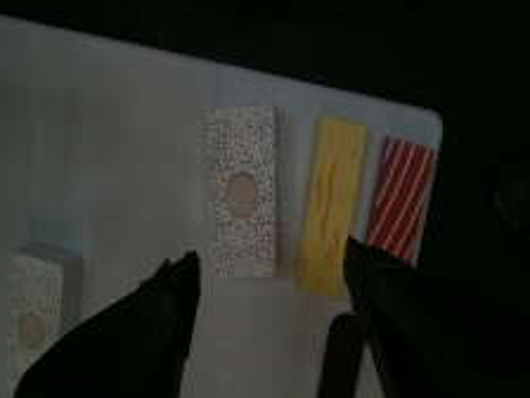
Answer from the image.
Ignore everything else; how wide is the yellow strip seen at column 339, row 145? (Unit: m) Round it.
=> About 0.02 meters across.
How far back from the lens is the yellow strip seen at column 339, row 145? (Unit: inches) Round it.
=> 8 inches or so.
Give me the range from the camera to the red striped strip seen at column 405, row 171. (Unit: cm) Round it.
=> About 20 centimeters from the camera.
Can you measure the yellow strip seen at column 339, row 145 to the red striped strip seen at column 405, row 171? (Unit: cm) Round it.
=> Estimated: 4 centimeters.
